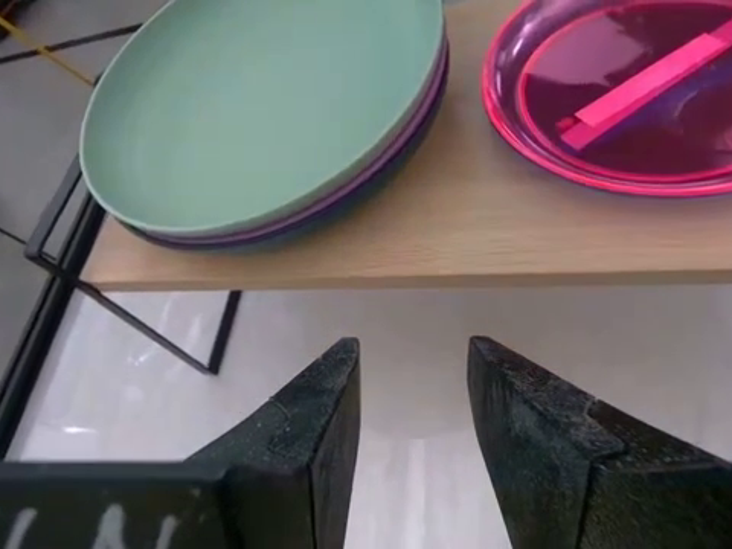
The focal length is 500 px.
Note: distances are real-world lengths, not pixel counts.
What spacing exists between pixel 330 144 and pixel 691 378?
0.868ft

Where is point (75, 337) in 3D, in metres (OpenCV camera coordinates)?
(-0.278, 0.061, 0.471)

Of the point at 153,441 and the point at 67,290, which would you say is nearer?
the point at 153,441

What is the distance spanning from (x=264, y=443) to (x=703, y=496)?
0.05m

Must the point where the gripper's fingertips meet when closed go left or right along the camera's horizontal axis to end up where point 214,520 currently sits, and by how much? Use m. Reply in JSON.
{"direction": "left", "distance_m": 0.022}

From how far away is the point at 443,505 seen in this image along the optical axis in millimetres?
309

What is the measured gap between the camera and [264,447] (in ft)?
0.20

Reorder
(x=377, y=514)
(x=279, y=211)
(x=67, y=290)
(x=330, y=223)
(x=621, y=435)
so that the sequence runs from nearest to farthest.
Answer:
1. (x=621, y=435)
2. (x=279, y=211)
3. (x=330, y=223)
4. (x=377, y=514)
5. (x=67, y=290)

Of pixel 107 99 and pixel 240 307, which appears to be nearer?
pixel 107 99

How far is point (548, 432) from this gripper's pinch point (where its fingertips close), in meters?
0.04

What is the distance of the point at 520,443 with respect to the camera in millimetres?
77

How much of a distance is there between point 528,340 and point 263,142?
0.22m

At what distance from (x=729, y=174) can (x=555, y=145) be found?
0.07 meters

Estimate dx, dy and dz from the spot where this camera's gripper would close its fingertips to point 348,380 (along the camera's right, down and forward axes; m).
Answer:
(-0.014, -0.002, -0.026)

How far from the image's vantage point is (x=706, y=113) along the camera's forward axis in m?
0.22

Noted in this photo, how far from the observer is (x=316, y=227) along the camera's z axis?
0.814 ft

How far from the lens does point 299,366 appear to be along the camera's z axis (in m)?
0.39

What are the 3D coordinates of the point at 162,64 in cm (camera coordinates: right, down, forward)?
(-12.5, -12.8, 30.3)

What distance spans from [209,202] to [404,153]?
106mm

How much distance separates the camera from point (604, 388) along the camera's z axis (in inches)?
12.50

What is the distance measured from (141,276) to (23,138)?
265.3 centimetres

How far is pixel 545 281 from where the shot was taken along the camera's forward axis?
0.21 m

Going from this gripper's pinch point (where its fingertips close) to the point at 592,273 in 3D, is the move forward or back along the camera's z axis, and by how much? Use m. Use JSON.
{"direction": "forward", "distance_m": 0.090}

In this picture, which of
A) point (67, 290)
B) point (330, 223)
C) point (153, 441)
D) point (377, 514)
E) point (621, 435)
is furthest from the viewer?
point (67, 290)

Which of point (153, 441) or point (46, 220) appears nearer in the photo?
point (46, 220)

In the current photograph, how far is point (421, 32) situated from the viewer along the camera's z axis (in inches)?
9.81

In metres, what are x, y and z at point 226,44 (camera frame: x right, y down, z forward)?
(-0.087, -0.143, 0.308)
